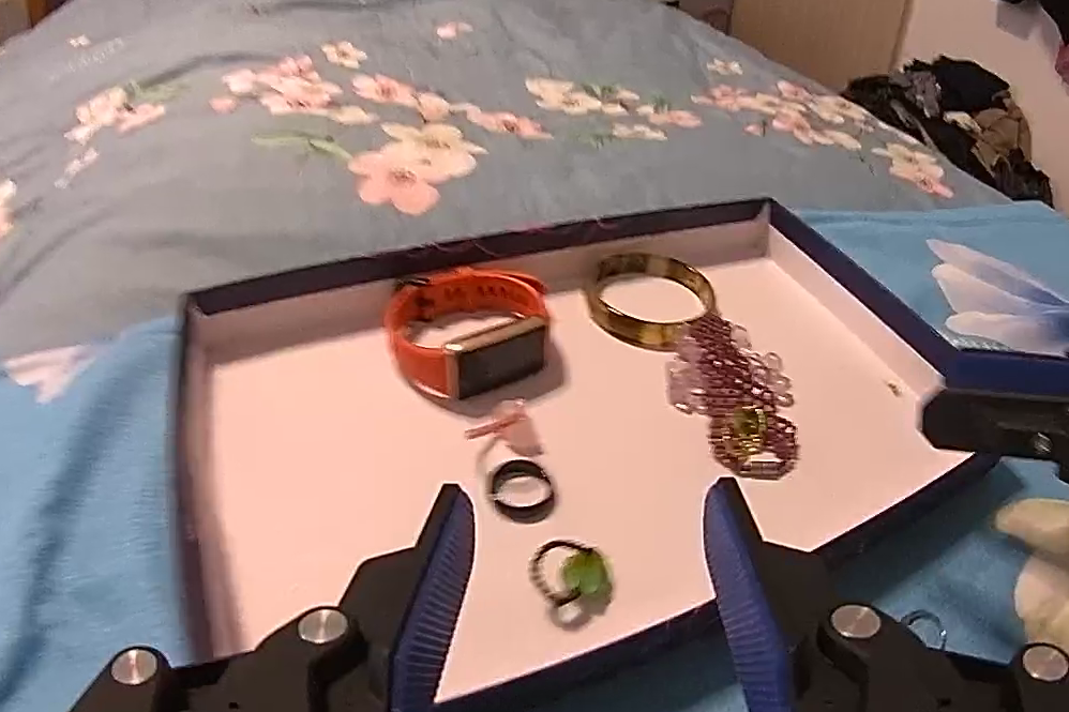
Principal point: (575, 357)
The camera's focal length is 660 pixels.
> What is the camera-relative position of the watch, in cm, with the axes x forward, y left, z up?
(24.3, 3.0, -0.8)
